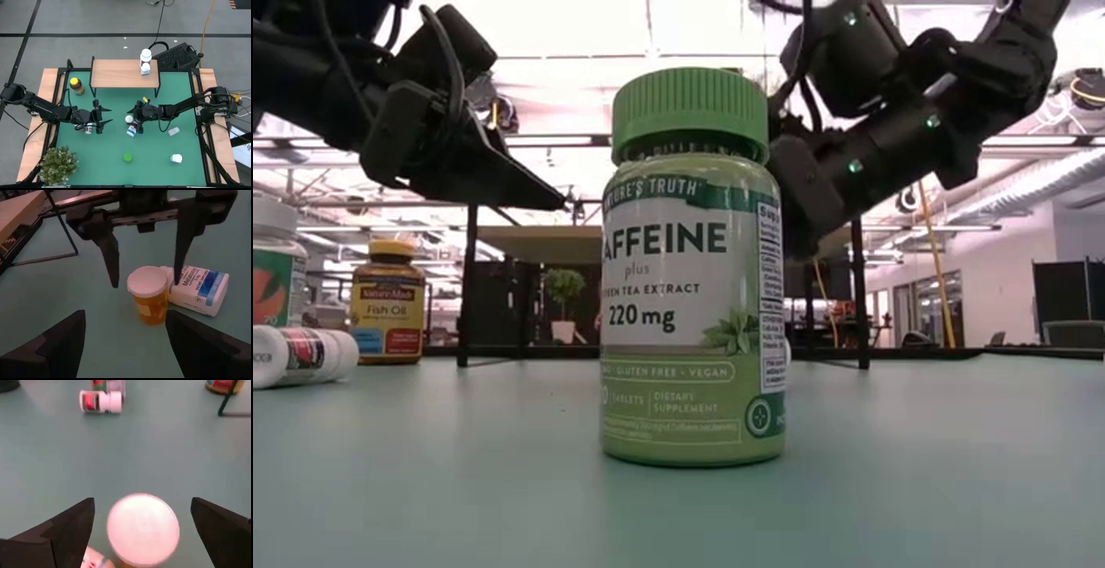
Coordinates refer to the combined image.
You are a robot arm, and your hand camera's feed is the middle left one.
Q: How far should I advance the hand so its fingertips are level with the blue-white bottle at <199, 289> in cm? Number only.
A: 10.4
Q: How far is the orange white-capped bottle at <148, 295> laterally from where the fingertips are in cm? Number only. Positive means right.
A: 3.1
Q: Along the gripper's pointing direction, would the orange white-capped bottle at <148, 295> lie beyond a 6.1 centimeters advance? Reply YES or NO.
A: YES
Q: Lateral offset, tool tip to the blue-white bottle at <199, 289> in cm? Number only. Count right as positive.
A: 9.3
